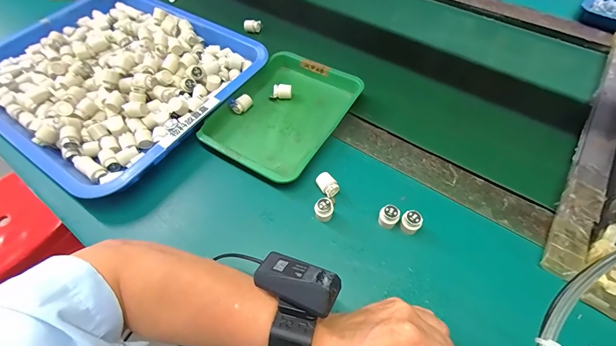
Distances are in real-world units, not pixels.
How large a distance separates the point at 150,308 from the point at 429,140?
19.72 inches

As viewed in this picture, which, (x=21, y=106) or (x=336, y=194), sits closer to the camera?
(x=336, y=194)

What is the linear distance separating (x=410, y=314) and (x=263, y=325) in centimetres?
11.8

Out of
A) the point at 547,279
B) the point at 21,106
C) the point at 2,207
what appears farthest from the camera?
the point at 2,207

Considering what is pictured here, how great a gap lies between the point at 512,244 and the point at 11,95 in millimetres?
738

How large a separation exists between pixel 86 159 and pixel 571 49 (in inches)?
32.73

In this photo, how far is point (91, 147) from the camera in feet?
1.316

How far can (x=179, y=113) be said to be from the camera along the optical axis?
42.3 cm

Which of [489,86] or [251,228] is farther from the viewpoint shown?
[489,86]

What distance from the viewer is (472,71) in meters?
0.753

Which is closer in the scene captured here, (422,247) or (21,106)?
(422,247)

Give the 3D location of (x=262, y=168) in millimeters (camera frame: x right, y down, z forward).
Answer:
(-57, -6, 373)

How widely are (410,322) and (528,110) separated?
2.299 ft

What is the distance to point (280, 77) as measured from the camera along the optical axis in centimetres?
49.1

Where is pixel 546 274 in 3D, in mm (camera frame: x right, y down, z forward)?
(252, 107, 313)

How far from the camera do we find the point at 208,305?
249 millimetres

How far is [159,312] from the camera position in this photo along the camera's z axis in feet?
0.809

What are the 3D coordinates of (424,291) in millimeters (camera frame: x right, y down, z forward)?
(121, 123, 308)

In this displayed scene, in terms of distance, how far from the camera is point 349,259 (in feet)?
1.073

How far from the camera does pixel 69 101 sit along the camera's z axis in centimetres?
43.9

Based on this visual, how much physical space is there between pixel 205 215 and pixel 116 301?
5.68 inches

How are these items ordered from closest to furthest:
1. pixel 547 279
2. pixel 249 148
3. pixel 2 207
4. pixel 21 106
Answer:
pixel 547 279, pixel 249 148, pixel 21 106, pixel 2 207

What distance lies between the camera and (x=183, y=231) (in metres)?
0.360
